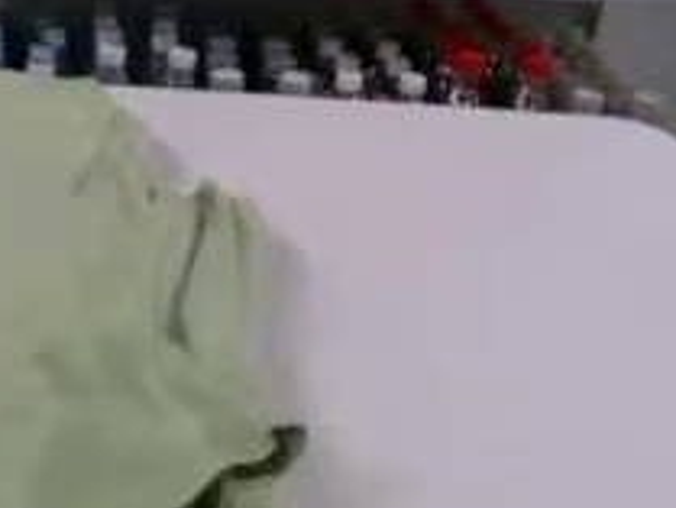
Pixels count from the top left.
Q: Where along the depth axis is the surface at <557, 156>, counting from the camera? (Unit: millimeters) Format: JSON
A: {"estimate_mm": 475}
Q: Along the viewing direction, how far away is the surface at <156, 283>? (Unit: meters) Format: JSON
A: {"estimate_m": 0.315}
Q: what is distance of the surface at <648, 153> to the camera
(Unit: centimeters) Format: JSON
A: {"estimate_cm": 50.0}
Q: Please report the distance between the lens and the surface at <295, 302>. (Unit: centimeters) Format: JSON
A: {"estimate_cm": 32.6}
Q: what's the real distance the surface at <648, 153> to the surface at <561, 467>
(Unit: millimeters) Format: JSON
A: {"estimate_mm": 248}
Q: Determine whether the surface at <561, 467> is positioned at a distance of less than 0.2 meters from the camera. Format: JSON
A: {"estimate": false}
